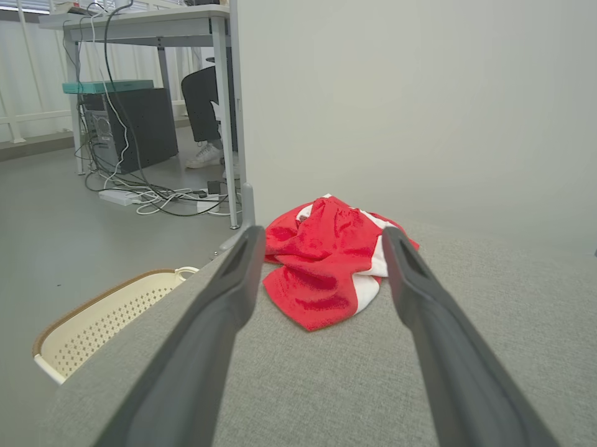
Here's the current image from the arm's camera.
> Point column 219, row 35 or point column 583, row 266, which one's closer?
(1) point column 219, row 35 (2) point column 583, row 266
2
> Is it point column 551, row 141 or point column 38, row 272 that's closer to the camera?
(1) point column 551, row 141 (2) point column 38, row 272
1
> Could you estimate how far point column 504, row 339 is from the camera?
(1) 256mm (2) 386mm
1
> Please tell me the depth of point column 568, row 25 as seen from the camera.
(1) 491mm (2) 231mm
1
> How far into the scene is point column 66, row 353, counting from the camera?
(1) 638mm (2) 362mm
1
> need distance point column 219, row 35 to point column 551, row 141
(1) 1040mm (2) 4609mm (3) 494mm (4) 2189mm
1
